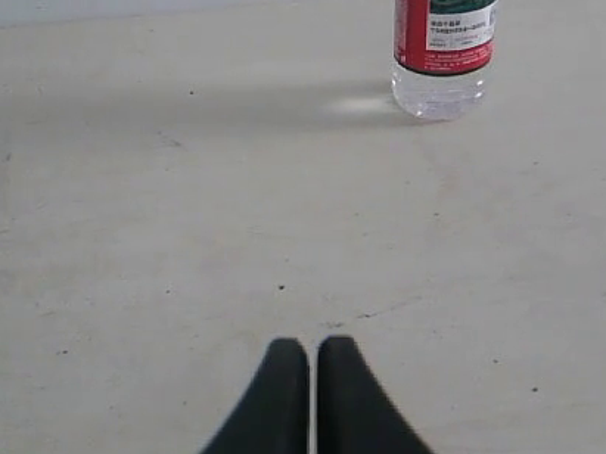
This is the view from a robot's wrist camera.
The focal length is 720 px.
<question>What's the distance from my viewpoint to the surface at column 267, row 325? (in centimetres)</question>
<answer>35</answer>
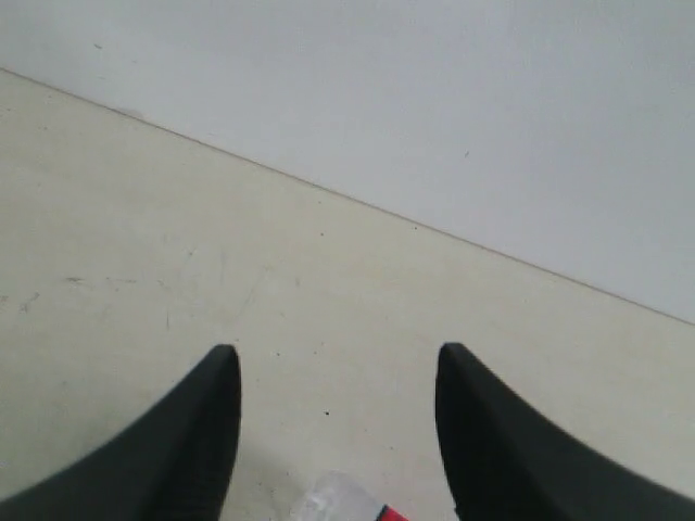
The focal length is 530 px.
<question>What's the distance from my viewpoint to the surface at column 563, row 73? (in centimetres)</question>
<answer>23</answer>
